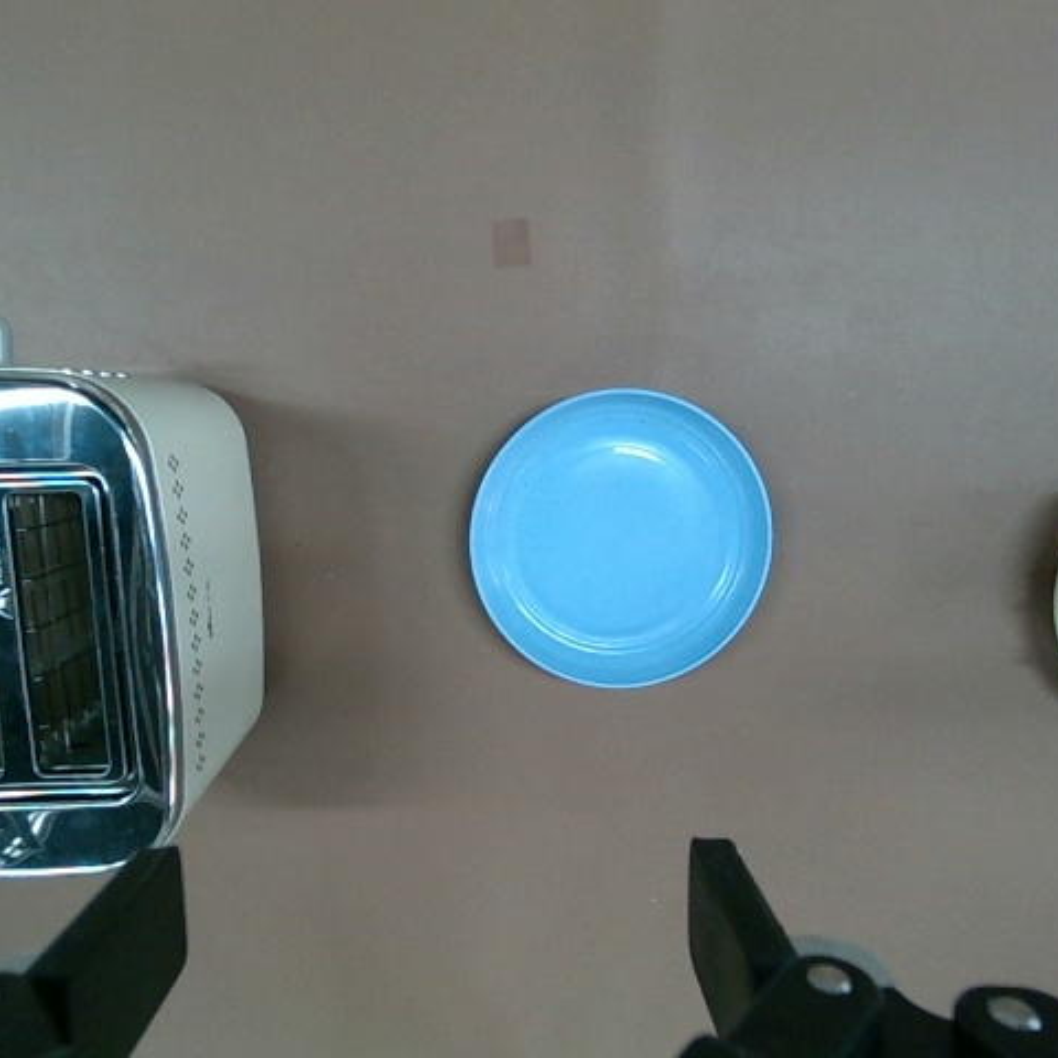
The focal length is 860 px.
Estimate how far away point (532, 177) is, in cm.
54.6
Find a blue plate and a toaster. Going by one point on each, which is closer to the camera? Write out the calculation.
Blue plate: at (618, 523), depth ≈ 57.4 cm
Toaster: at (45, 534), depth ≈ 41.1 cm
Depths: 41.1 < 57.4
Closer: toaster
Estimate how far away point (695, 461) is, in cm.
56.5
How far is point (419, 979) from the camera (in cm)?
63.3
